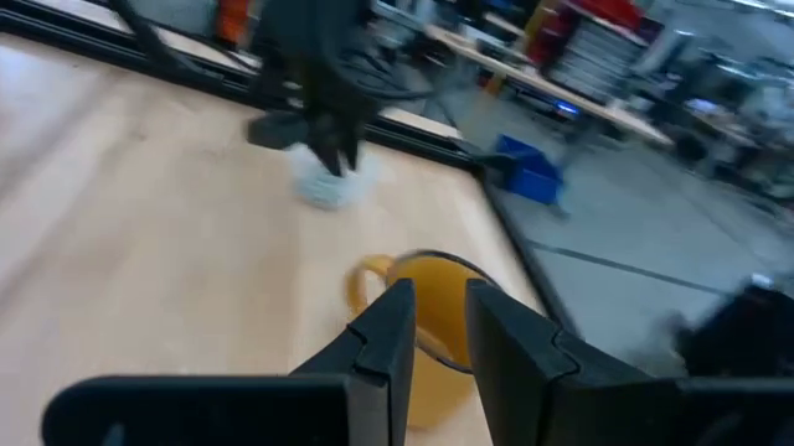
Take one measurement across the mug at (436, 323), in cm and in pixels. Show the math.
True size ≈ 10.5 cm
Edge pixels: (402, 256), (472, 392)
Size in the image = √((472 - 402)² + (392 - 256)²) = 153 px
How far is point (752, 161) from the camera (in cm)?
502.2
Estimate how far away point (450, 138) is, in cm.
74.6
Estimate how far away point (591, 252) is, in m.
2.686
